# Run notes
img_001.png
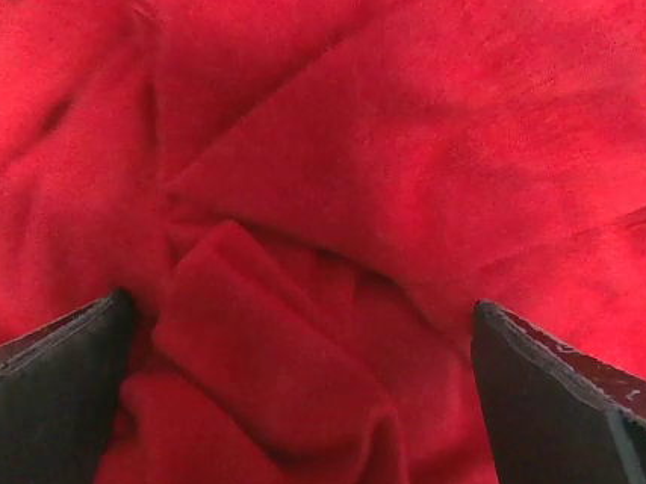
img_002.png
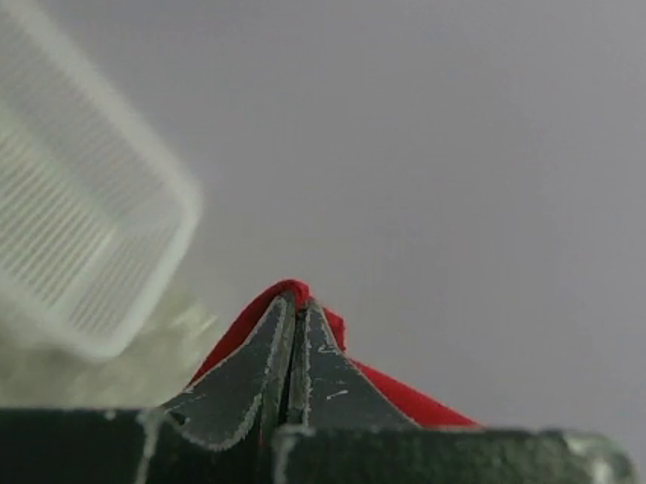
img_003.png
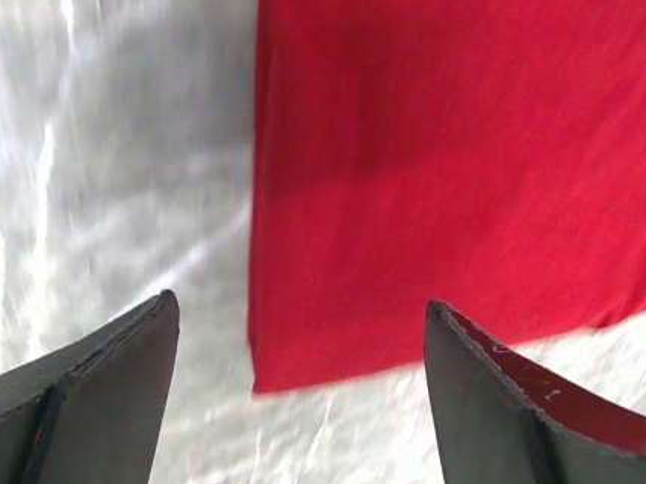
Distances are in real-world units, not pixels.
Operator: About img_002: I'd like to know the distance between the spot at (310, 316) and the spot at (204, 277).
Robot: 646 mm.
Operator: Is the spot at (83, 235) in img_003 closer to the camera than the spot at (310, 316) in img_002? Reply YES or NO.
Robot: NO.
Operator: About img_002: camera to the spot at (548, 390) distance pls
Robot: 785 mm.
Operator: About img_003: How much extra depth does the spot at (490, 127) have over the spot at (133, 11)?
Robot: 50 mm.
